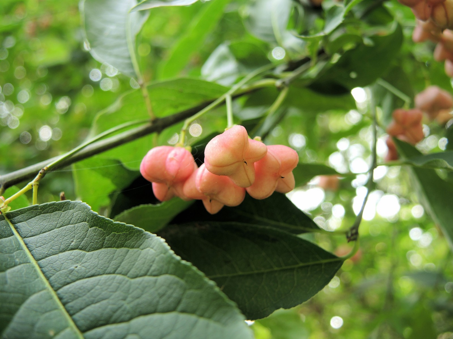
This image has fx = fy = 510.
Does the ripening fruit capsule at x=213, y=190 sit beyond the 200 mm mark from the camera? Nope.
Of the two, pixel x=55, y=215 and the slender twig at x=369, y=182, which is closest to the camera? Pixel x=55, y=215.
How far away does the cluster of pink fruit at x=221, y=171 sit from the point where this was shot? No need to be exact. About 107 mm.
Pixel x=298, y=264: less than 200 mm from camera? Yep.
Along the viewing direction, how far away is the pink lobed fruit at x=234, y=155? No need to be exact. About 106 mm.
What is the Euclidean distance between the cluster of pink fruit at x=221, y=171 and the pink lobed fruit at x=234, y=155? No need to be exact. About 4 mm.
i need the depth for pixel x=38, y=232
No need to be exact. About 106 mm.
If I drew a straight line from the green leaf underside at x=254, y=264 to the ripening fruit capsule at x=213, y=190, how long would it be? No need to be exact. About 21 mm.
